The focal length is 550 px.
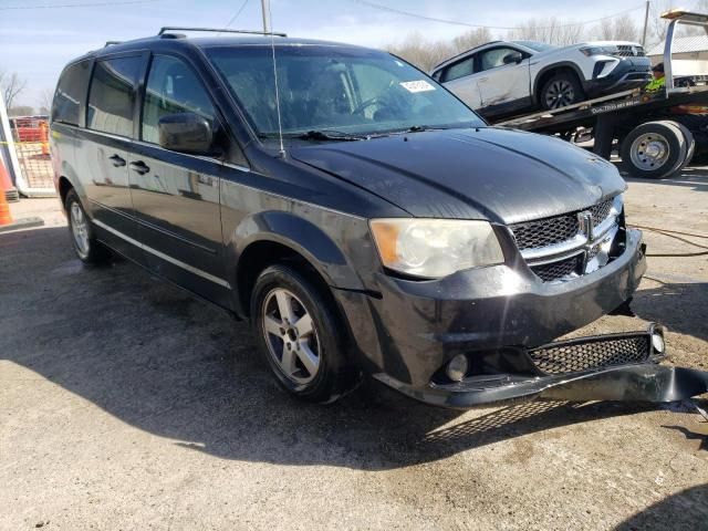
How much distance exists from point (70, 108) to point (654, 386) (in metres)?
5.00

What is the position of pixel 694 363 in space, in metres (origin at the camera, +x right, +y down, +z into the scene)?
(1.85, 0.53, 2.98)

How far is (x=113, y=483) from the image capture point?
2.29 metres

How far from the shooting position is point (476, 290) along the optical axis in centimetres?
206

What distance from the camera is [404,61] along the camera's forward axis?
13.4 feet

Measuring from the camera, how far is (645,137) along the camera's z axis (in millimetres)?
8828

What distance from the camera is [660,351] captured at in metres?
2.62

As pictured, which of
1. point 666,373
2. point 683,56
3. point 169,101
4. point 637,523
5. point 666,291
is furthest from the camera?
point 683,56

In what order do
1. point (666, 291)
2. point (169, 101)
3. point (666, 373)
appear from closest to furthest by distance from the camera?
point (666, 373)
point (169, 101)
point (666, 291)

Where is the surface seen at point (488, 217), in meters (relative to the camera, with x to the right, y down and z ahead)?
(0.53, -0.19, 2.15)

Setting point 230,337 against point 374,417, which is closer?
point 374,417

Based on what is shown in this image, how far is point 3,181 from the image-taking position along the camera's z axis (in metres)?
9.39

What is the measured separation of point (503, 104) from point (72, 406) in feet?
31.0

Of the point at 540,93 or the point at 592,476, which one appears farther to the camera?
the point at 540,93

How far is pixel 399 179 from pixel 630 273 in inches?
48.4

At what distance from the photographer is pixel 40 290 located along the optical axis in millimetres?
4828

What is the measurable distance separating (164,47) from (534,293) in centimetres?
276

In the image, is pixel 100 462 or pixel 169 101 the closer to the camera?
pixel 100 462

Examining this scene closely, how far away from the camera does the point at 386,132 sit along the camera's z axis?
304 cm

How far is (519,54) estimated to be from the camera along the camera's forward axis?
10.0 m

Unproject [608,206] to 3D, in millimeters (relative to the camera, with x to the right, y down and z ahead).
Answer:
(1246, -289, 2680)

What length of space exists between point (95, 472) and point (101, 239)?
2.87 m

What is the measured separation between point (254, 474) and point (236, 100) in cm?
187
